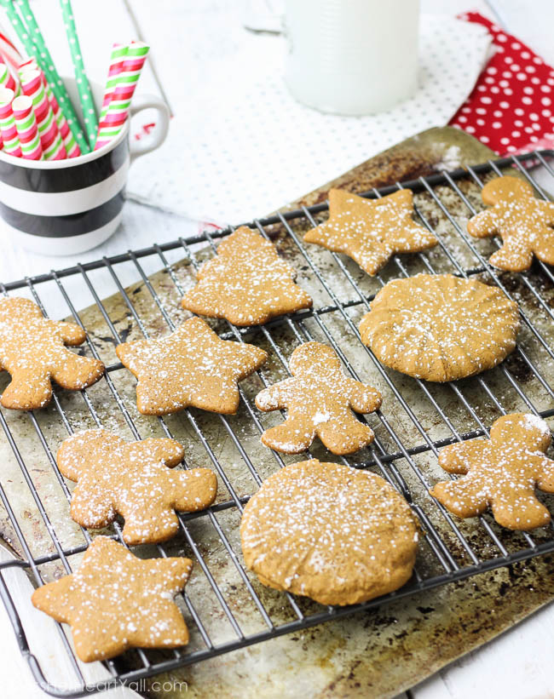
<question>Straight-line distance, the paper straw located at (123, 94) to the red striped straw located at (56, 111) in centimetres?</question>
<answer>4.8</answer>
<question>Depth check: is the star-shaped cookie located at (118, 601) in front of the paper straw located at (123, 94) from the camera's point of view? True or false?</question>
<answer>true</answer>
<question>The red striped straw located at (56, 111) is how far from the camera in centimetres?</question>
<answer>79.6</answer>
